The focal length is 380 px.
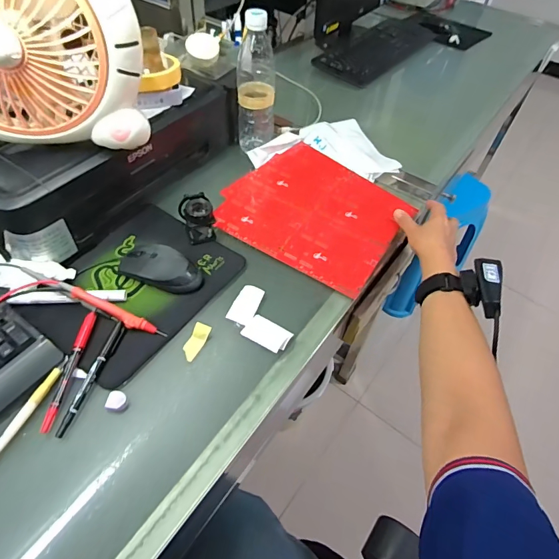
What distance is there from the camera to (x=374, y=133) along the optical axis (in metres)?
1.808

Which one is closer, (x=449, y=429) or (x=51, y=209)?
(x=449, y=429)

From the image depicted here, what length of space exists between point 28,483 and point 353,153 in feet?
2.182

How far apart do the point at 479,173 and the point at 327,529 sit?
1.529m

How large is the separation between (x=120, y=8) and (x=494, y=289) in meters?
0.501

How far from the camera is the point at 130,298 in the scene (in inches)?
19.65

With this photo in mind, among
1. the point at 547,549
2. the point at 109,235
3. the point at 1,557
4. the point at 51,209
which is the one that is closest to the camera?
the point at 547,549

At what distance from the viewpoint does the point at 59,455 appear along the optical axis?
0.389m

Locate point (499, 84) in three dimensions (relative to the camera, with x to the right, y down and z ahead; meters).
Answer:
(0.901, -0.798, 1.574)

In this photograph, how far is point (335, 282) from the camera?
0.540m

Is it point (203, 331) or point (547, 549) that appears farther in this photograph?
point (203, 331)

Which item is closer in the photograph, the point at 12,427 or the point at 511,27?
the point at 12,427

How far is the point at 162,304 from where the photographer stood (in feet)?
1.641

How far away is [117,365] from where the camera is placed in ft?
1.448

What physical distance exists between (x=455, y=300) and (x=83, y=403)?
426 mm

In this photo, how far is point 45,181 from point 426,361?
1.601 ft

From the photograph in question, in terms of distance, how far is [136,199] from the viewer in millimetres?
593

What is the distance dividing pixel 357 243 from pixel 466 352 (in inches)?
9.72

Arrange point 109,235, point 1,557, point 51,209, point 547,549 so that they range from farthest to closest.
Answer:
point 109,235
point 51,209
point 1,557
point 547,549

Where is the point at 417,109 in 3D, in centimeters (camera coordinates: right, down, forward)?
(62.9, -77.8, 175.7)

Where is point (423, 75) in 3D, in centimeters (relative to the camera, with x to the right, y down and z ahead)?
(63.2, -89.5, 168.6)

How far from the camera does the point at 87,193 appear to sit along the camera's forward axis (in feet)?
1.631

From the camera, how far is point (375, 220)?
611mm
